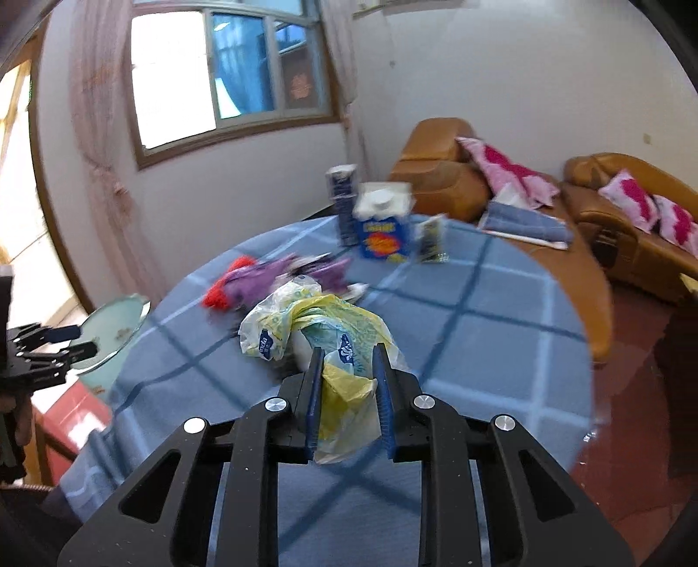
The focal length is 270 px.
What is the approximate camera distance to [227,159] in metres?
1.401

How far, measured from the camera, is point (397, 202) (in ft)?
1.185

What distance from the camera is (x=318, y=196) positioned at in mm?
2220

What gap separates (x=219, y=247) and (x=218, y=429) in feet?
5.465

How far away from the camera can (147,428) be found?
17.5cm

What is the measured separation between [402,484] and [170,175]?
1.558m

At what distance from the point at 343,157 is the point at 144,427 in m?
2.590

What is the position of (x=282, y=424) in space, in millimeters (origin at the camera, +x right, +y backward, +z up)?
(-19, -71, -41)

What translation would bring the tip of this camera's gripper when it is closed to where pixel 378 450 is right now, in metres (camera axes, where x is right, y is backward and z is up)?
(0.023, -0.039, -0.083)

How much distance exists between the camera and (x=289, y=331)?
148 millimetres

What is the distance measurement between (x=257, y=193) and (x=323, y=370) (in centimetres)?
181.0

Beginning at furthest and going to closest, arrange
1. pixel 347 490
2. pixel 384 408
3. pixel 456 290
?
pixel 456 290, pixel 347 490, pixel 384 408

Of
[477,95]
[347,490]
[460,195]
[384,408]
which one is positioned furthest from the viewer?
[477,95]

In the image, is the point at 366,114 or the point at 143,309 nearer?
the point at 143,309

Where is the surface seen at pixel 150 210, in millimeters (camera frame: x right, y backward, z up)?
(-1003, -1083, 391)

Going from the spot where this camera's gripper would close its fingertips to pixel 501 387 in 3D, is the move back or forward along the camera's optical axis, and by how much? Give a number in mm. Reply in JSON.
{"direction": "forward", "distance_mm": 60}

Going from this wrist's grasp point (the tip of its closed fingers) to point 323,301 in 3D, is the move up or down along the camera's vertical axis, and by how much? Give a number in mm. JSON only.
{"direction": "up", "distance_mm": 28}

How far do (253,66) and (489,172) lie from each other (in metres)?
1.701

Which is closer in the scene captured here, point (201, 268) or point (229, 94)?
point (201, 268)

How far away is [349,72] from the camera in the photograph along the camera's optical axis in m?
1.909

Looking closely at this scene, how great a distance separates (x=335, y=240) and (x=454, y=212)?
77.8 cm

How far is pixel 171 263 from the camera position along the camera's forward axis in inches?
49.77

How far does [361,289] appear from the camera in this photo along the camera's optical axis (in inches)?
12.67

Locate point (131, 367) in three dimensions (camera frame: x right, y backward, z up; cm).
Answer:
(-25.7, -23.7, -9.8)

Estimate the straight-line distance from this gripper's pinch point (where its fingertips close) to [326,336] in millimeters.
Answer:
17

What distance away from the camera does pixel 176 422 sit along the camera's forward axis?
0.609ft

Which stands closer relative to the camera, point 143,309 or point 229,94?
point 143,309
